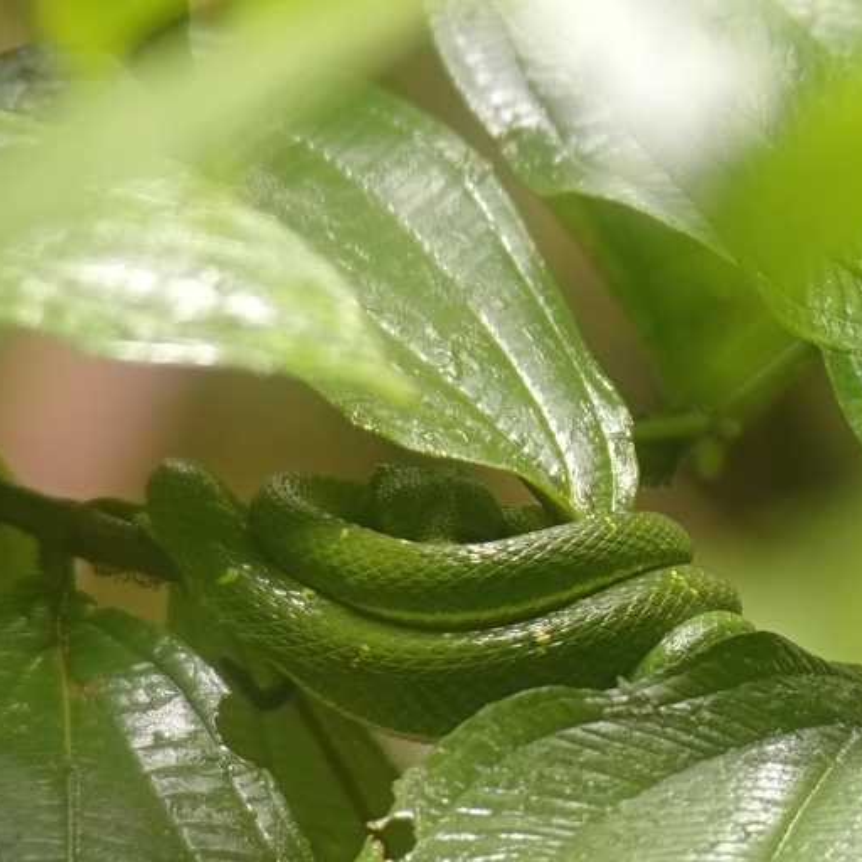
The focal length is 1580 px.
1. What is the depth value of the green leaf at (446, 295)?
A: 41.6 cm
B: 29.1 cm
B
